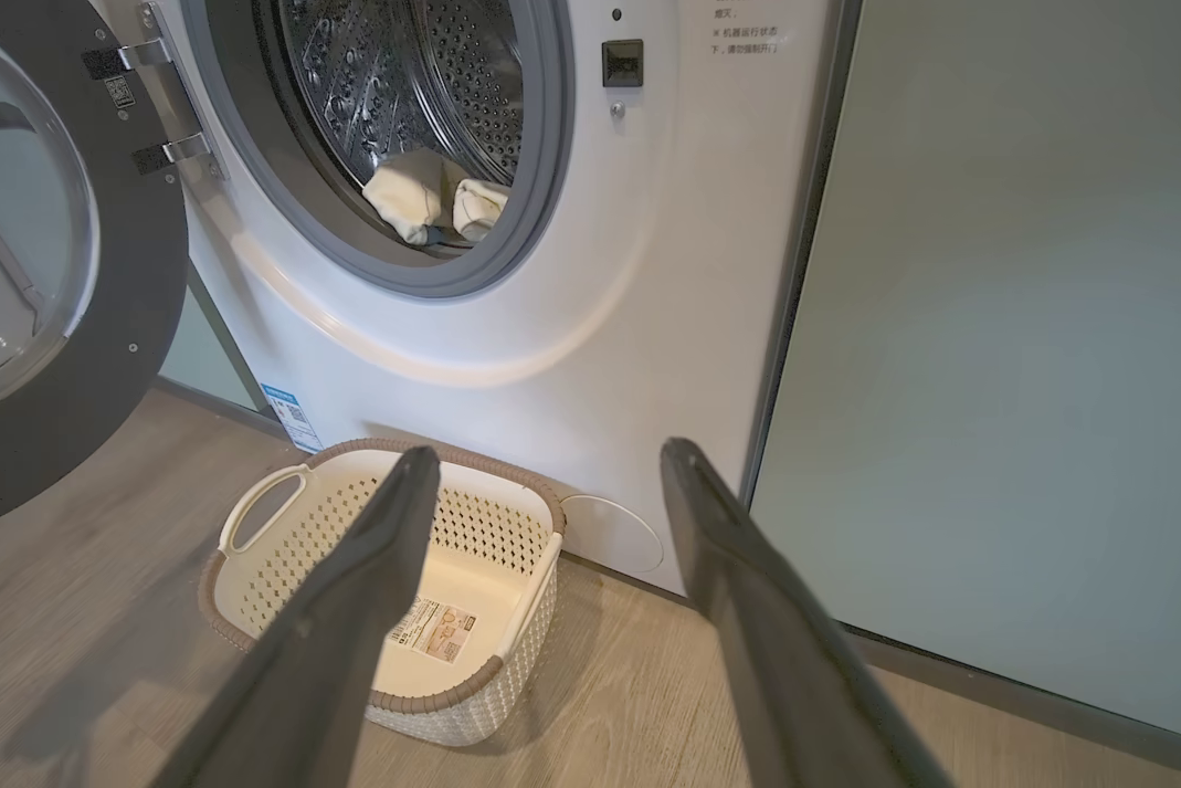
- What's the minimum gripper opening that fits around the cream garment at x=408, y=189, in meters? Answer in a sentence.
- Width-wise, the cream garment at x=408, y=189 comes in at 0.090 m.
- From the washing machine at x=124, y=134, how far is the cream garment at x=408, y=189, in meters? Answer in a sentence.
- The Euclidean distance from the washing machine at x=124, y=134 to the cream garment at x=408, y=189 measures 0.235 m.
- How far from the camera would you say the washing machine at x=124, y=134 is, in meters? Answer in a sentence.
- Along the camera's viewing axis, the washing machine at x=124, y=134 is 0.439 m out.
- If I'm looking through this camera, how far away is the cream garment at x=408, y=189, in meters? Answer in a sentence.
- Seen from the camera, the cream garment at x=408, y=189 lies at a depth of 0.511 m.
